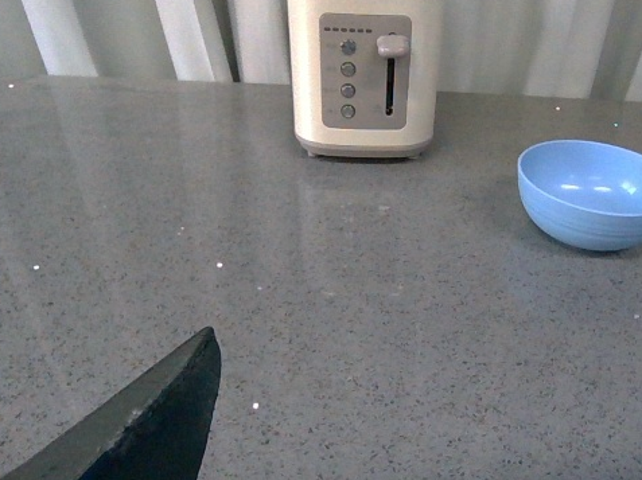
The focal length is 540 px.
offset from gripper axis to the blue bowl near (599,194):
Right 190mm / down 149mm
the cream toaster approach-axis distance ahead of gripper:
445mm
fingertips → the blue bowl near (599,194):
449mm
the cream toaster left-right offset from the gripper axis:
Left 32mm
